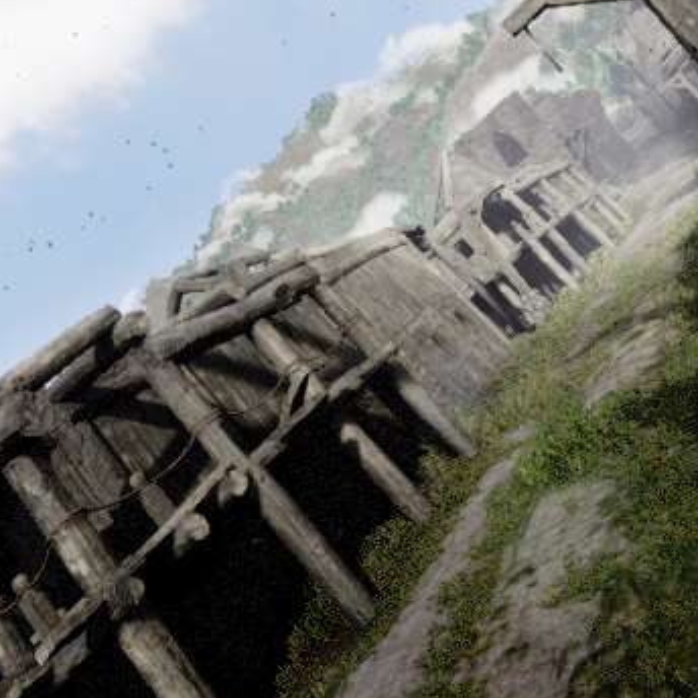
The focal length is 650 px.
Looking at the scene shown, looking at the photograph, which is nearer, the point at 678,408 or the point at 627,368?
the point at 678,408

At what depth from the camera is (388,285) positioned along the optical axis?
64.5 feet

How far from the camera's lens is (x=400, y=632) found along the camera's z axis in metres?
7.21

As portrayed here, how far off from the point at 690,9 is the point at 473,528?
6422mm

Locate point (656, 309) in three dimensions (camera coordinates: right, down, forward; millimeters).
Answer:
(5512, -742, 11373)

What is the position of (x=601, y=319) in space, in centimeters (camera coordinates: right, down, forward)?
(556, -69, 1401)

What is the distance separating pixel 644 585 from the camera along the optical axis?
486 cm

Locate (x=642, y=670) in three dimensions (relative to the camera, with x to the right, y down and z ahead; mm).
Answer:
(1801, 1942, 4091)

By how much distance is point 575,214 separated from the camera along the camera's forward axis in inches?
1176

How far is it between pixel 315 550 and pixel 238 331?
3835 mm

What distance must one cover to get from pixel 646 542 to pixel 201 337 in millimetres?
6890

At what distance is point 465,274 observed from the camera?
23.9 metres

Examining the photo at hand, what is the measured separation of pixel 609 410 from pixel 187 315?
7.32 m

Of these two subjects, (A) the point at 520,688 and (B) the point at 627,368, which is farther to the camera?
(B) the point at 627,368

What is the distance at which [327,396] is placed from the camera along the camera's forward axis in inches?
404

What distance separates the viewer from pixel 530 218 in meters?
26.5

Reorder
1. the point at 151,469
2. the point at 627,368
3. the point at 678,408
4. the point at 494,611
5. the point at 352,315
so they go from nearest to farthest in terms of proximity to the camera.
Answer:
the point at 494,611 → the point at 678,408 → the point at 627,368 → the point at 151,469 → the point at 352,315

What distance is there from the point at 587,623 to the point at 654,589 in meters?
0.54

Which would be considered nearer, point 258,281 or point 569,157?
point 258,281

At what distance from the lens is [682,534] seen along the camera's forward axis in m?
5.10

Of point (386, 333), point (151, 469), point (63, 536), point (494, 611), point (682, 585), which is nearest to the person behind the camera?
point (682, 585)

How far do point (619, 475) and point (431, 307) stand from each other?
1389 cm

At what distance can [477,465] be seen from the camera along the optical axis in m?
10.6
